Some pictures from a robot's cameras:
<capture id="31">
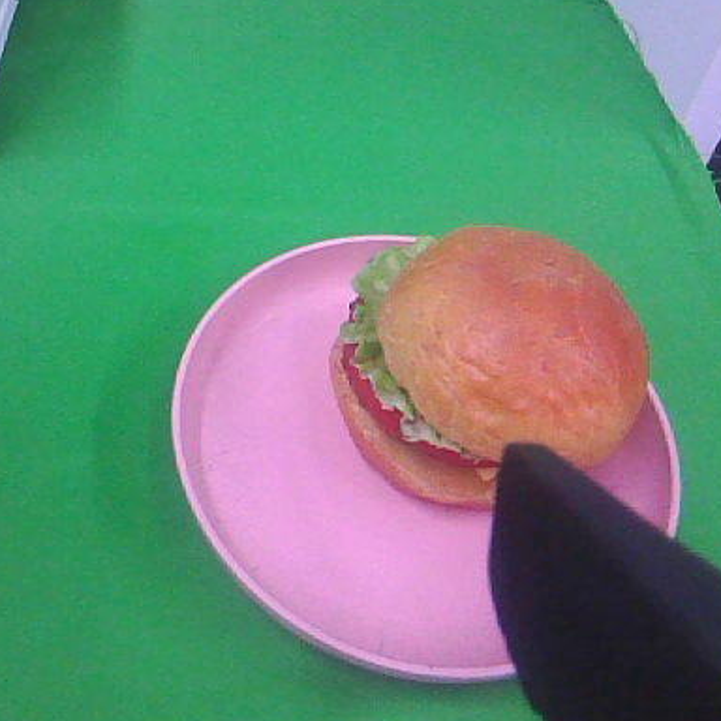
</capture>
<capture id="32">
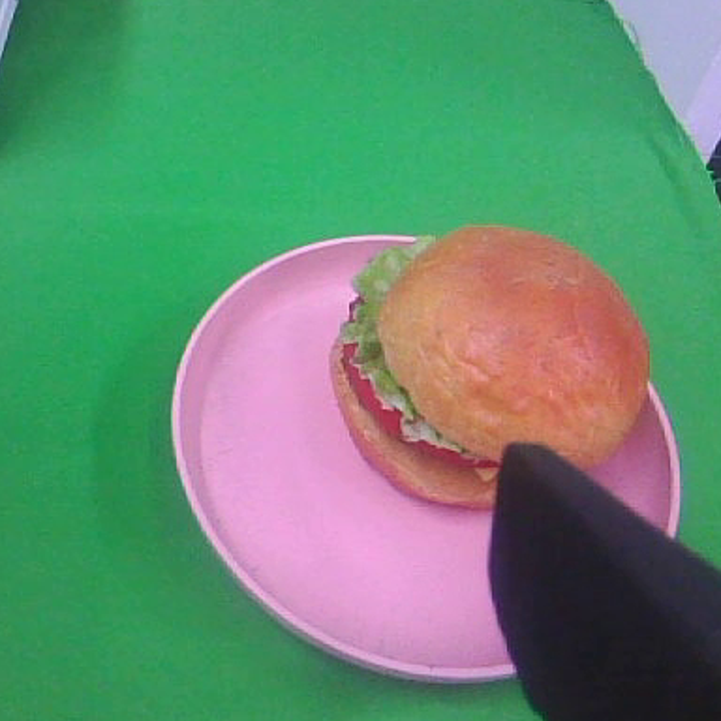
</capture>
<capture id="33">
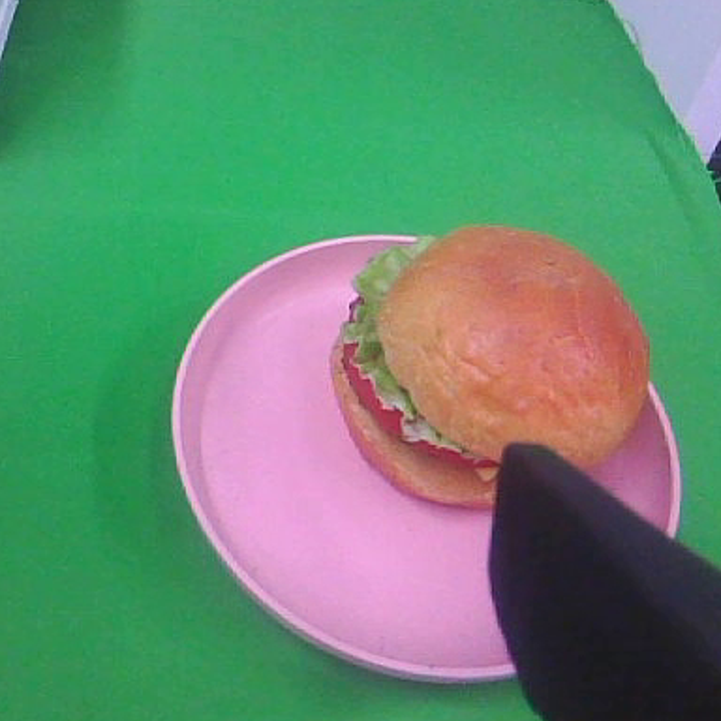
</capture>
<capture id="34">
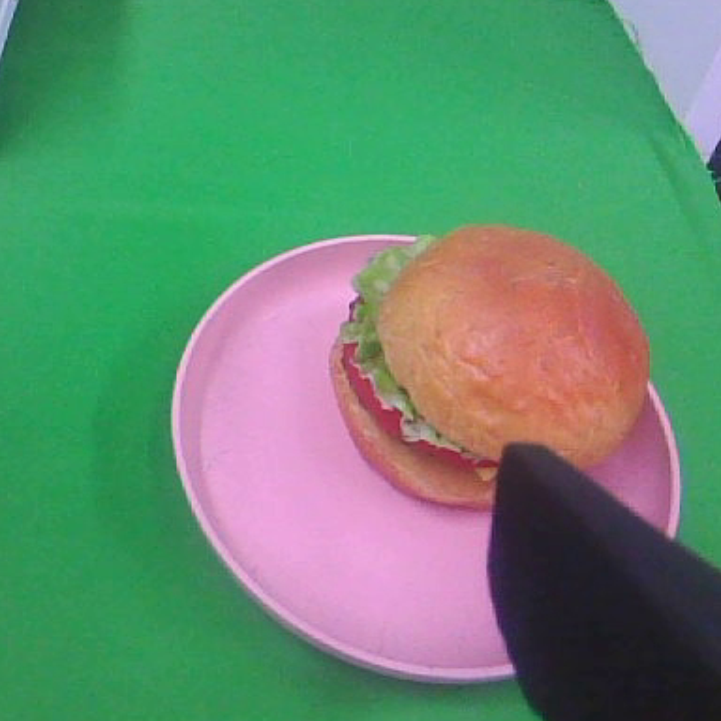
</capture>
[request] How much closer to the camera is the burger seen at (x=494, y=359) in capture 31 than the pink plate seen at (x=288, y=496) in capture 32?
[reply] 5.2 cm.
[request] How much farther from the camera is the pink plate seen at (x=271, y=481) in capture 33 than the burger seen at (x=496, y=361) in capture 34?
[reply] 5.7 cm.
